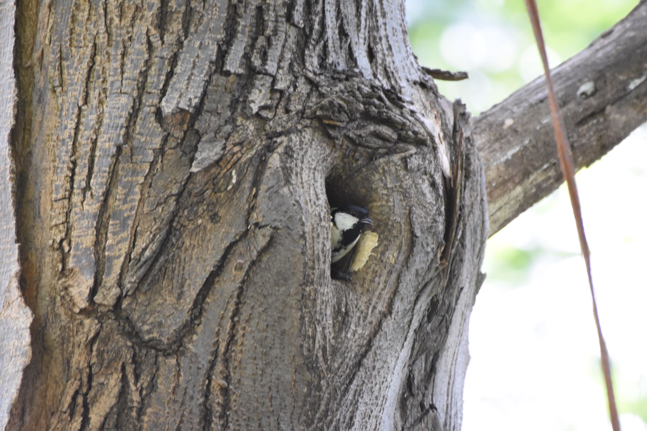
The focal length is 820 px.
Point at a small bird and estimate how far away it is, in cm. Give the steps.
Pixel: (346, 230)
Edges: (333, 274), (354, 205)
Apparent size = sqrt((354 - 333)^2 + (274 - 205)^2) = 72 px
Physical size: about 5.1 cm
Depth = focal length * physical size / apparent size = 820 * 5.1 / 72 = 58.1 cm
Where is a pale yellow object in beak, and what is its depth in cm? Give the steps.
Pixel: (364, 250)
Edges: (354, 270), (372, 232)
Apparent size = sqrt((372 - 354)^2 + (270 - 232)^2) = 42 px
Physical size: about 2.4 cm
Depth = focal length * physical size / apparent size = 820 * 2.4 / 42 = 46.9 cm
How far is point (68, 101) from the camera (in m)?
0.42
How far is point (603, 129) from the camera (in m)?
0.63
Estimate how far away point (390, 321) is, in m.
0.44
